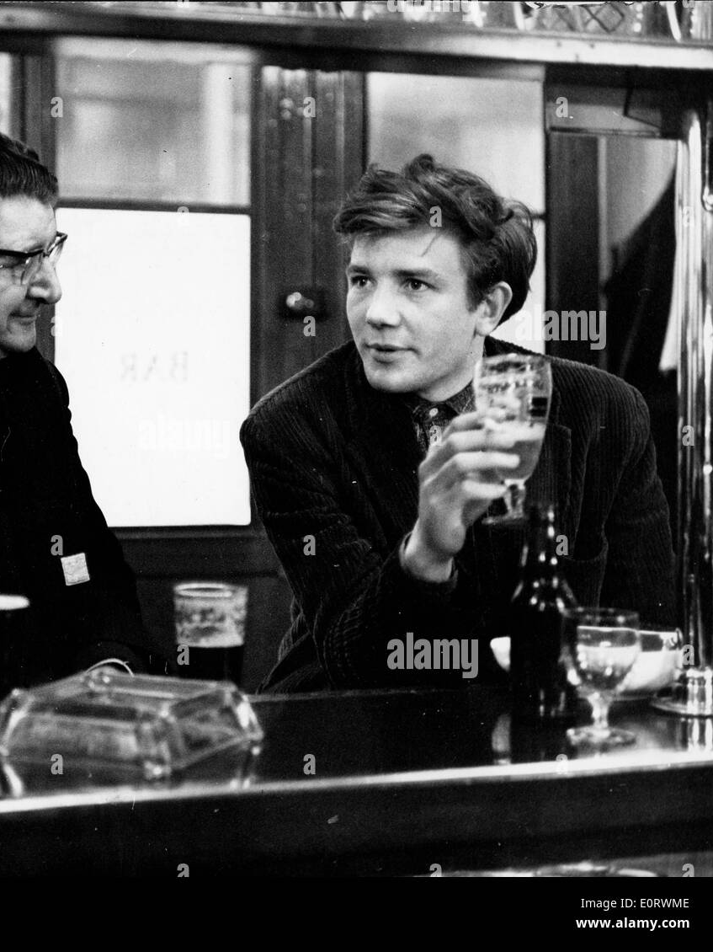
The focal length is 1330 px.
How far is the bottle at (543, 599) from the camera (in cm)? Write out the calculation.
Edges: (550, 504), (535, 721)
Physical size ≈ 23.6 cm
Apparent size = √((550 - 535)² + (721 - 504)²) = 218 px
Depth = focal length · physical size / apparent size = 1330 · 23.6 / 218 = 144.0 cm
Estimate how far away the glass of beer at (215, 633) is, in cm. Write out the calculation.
Edges: (211, 582), (212, 680)
Physical size ≈ 18.4 cm
Apparent size = √((212 - 211)² + (680 - 582)²) = 98 px
Depth = focal length · physical size / apparent size = 1330 · 18.4 / 98 = 249.7 cm
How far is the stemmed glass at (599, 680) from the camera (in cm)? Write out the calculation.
Edges: (601, 609), (601, 749)
Physical size ≈ 14.5 cm
Apparent size = 749 - 609 = 140 px
Depth = focal length · physical size / apparent size = 1330 · 14.5 / 140 = 137.8 cm
